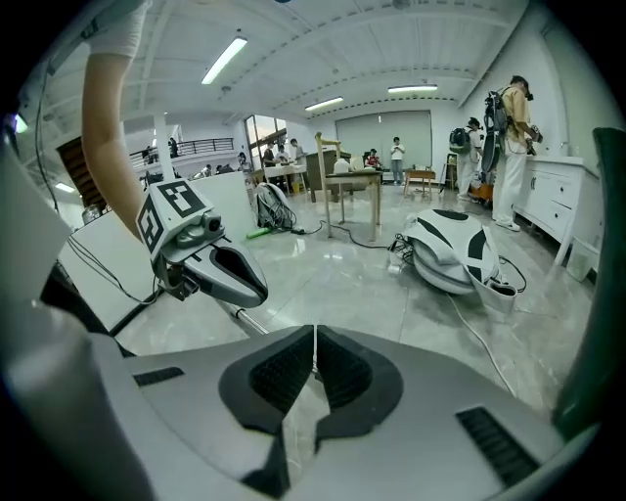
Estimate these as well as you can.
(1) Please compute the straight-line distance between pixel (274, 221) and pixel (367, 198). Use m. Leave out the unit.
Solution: 1.757
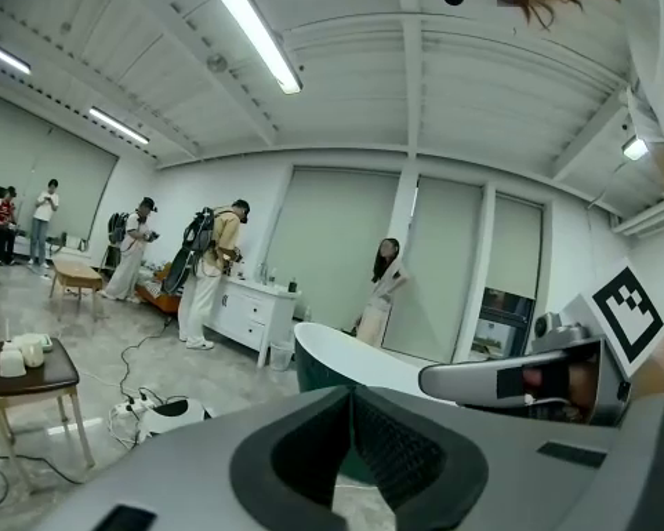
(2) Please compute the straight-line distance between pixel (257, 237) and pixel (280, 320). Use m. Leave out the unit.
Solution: 1.279
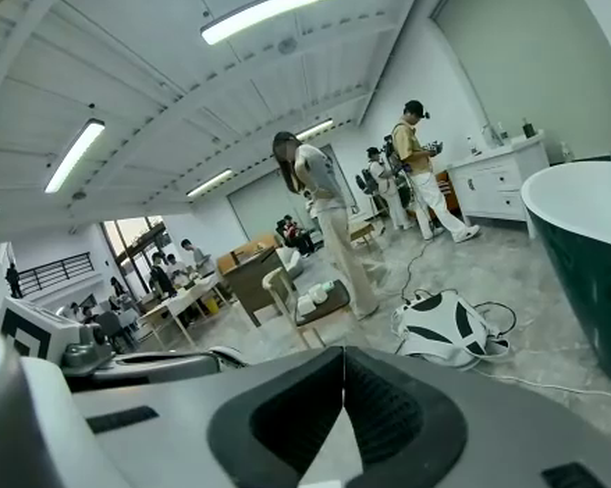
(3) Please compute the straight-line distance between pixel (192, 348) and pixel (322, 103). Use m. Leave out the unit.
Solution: 4.821
